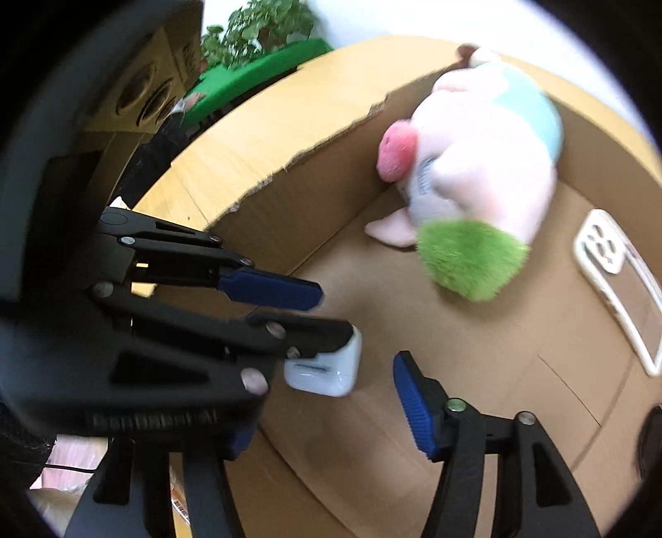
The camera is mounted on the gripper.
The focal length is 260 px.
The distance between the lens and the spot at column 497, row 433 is six centimetres.
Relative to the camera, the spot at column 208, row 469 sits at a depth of five centimetres.
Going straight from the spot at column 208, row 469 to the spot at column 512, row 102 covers twenty-one centimetres.
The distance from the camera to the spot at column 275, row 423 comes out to seventeen centimetres.
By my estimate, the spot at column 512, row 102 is nine centimetres from the camera.
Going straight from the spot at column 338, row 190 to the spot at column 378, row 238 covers five centimetres.
